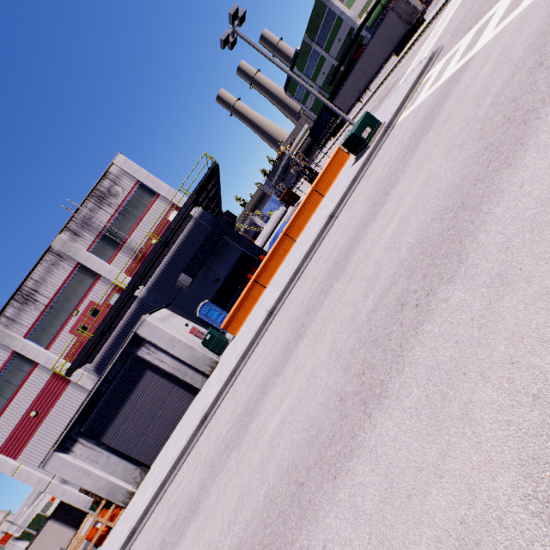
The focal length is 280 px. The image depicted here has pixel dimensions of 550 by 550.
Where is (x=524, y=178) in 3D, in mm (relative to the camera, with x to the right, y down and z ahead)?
(3286, -1272, 3619)

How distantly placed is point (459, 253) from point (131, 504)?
60.2 feet

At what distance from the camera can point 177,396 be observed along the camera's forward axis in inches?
615

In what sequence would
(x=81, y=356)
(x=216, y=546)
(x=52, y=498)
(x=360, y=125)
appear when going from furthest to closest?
(x=52, y=498) > (x=81, y=356) > (x=360, y=125) > (x=216, y=546)

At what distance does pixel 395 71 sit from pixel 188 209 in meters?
22.7

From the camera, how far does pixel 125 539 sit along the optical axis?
10594mm

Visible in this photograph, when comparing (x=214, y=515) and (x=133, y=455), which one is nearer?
(x=214, y=515)

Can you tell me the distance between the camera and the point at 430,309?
375 cm

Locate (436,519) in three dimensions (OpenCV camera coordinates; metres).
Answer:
(1.34, 2.02, 2.28)

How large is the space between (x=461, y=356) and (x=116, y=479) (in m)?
18.7

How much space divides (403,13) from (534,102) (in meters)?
32.6

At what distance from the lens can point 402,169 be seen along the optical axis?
8.03 m

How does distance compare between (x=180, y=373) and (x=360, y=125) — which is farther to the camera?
(x=180, y=373)

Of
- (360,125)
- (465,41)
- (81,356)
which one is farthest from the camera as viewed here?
(81,356)

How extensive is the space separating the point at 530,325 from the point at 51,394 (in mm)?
28594

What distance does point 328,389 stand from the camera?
15.7 feet

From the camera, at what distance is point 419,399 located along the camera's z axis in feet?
10.1

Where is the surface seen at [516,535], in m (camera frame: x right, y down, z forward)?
(1.61, 1.74, 1.83)

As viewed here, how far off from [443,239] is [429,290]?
101 centimetres

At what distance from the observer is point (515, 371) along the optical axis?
240 cm

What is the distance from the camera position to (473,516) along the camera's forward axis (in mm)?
2080

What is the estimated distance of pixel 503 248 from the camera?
3270 millimetres
